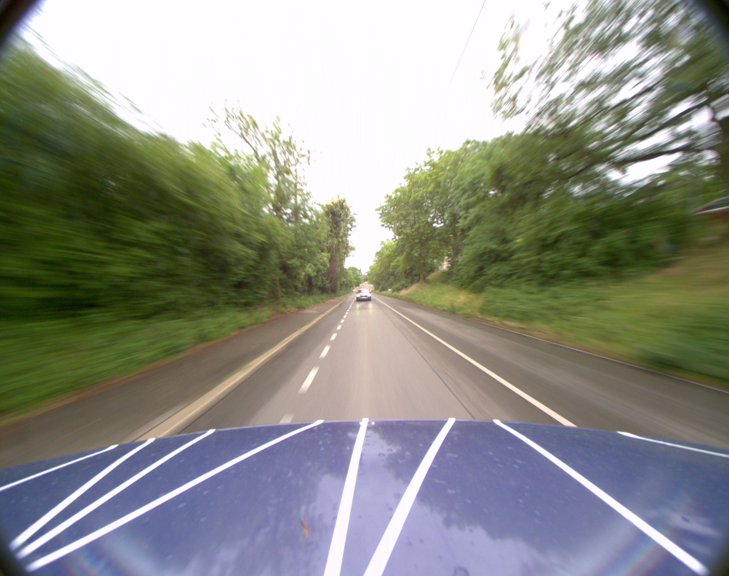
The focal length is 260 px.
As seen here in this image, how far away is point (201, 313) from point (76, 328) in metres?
3.49

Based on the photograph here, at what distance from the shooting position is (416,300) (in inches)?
1077

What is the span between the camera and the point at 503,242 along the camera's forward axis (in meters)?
14.2

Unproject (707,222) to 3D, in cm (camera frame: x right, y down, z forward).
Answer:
(1103, -220, 828)

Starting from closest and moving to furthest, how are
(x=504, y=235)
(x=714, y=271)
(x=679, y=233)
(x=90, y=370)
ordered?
(x=90, y=370) < (x=714, y=271) < (x=679, y=233) < (x=504, y=235)

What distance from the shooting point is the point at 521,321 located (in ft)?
31.6

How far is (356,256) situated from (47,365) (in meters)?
52.8

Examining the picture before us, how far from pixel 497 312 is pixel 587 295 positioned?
345cm

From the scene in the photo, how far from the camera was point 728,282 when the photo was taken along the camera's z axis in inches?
231

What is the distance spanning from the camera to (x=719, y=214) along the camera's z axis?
8896 millimetres

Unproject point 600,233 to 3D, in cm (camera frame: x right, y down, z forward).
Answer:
(794, -194, 867)

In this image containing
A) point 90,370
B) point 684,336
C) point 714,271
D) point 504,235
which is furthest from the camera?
point 504,235

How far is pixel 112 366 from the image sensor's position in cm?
420

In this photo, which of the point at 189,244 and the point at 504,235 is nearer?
the point at 189,244

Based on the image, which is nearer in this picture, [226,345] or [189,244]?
[189,244]

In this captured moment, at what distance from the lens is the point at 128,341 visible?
16.5 feet

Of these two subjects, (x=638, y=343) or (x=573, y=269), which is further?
(x=573, y=269)

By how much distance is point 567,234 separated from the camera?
9001mm

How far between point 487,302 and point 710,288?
6.90 meters

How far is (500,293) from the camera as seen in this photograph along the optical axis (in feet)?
41.6

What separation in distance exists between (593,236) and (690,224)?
2.36 metres

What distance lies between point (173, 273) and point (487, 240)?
14902mm

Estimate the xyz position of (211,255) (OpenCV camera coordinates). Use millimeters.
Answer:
(-4364, -1006, 7252)
